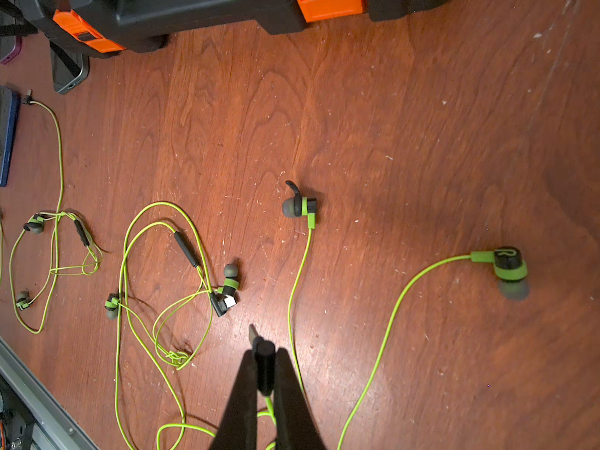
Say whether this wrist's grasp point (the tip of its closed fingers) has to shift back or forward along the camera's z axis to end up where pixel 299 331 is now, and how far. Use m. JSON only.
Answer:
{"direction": "forward", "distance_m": 0.092}

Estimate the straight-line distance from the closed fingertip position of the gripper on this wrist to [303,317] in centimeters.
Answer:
9.3

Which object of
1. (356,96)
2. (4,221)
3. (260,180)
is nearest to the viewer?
(356,96)

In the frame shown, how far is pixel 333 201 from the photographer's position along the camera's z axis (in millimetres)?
178

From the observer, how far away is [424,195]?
0.161 m

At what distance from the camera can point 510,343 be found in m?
0.149

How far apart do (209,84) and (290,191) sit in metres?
0.121

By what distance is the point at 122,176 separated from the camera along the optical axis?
0.830 feet

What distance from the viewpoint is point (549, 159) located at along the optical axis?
0.470 ft

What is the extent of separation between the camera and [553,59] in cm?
14.2

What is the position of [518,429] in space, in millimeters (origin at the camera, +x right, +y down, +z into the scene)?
(111, 99, 149)

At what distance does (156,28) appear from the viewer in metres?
0.186

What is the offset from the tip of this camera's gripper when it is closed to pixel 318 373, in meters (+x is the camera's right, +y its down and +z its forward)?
(0.024, 0.048, 0.087)

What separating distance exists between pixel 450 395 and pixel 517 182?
0.378 ft

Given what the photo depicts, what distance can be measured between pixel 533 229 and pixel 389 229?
0.067m

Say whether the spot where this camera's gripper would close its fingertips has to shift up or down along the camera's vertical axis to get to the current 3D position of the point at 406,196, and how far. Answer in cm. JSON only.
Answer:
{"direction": "up", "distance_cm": 6.5}

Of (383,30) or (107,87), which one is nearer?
(383,30)

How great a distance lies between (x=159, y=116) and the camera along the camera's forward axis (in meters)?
0.234

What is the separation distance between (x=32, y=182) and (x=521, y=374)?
549 millimetres

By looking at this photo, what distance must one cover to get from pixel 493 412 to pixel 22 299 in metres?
0.536

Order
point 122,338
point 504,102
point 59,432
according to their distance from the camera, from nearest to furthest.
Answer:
point 504,102 → point 122,338 → point 59,432

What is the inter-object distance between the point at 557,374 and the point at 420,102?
14.8 centimetres

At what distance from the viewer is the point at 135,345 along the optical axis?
247 millimetres

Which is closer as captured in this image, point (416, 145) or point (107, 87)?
point (416, 145)

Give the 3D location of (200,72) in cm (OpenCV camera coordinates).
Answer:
(-9.1, -12.9, 21.7)

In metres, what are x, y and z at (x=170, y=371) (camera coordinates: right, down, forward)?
(-0.126, 0.131, 0.231)
